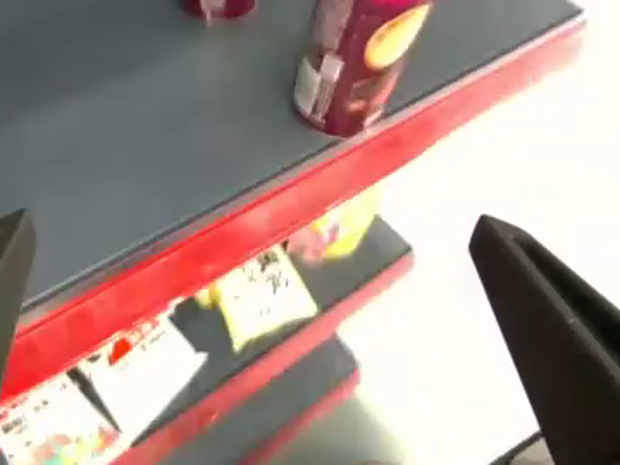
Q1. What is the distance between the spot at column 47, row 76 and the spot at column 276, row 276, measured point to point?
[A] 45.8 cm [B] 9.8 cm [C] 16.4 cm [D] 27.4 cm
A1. [A]

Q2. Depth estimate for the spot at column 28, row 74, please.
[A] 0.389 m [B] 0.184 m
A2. [A]

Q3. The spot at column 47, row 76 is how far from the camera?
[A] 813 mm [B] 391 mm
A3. [B]

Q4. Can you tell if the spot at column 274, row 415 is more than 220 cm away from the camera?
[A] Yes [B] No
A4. [B]

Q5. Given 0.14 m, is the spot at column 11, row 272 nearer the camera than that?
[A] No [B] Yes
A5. [B]

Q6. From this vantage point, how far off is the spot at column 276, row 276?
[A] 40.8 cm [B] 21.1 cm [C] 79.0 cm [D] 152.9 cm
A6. [C]

